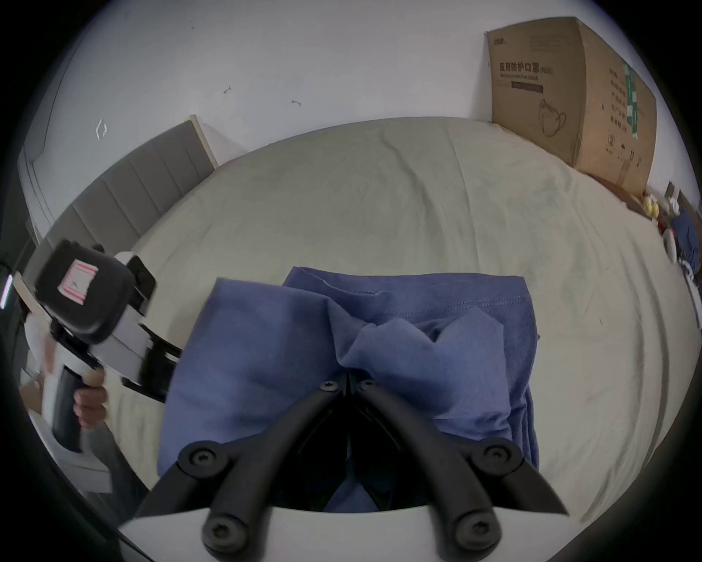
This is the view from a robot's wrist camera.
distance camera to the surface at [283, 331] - 12.2 centimetres
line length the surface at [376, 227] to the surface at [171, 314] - 25.9 centimetres
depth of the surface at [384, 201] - 23.5 centimetres
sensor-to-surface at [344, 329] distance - 11.6 centimetres
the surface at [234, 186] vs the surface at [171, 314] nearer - The surface at [171, 314]
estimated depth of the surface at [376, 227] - 20.4 centimetres
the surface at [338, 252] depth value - 19.0 centimetres
